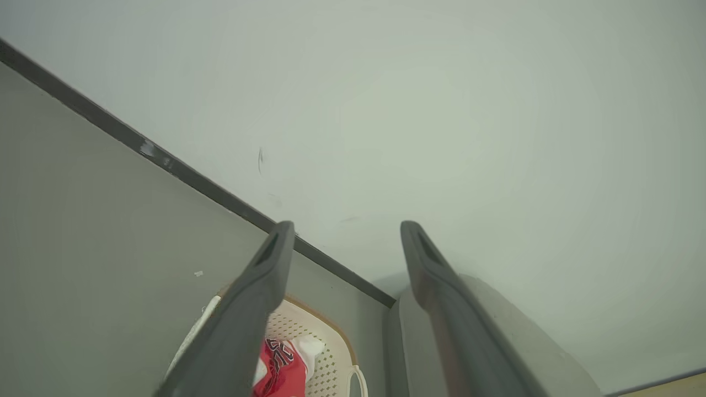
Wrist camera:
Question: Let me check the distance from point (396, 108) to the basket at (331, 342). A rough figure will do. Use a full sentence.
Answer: The 3D distance between point (396, 108) and the basket at (331, 342) comes to 0.47 m.

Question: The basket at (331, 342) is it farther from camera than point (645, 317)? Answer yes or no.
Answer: No.

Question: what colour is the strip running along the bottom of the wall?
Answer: Dark grey

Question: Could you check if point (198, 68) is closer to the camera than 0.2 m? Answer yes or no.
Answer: No.

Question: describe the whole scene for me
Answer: Two dark gripper fingers reach up from the bottom of the frame, with a plain pale wall filling most of the view behind them. A dark strip runs diagonally between the wall and a grey surface on the left. At the bottom there's a light-coloured basket with holes holding red and white fabric, and a rounded grey object sits to the right of it.

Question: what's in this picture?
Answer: A wrist camera view past two dark gripper fingers, showing a pale wall, a grey floor and part of a perforated basket with red and white fabric in it.

